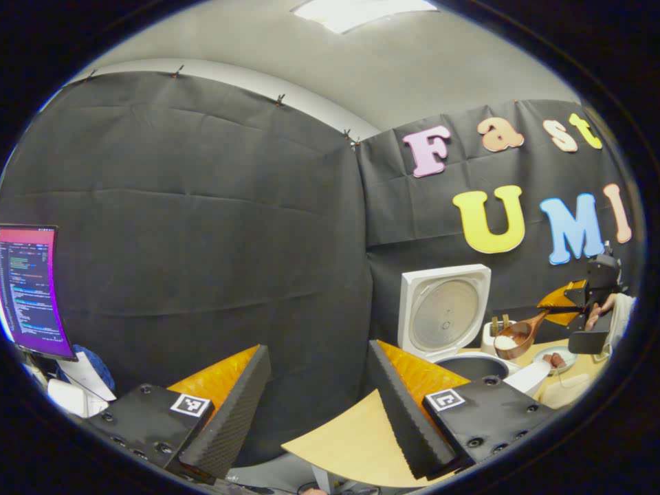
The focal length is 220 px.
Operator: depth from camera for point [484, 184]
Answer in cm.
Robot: About 80.0 centimeters.
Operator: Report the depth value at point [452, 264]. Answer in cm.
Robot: About 89.1 centimeters.
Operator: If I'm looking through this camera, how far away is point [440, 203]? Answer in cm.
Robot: About 96.6 centimeters.
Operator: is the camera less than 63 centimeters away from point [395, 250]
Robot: Nope.
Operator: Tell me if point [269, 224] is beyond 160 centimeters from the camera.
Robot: Nope.
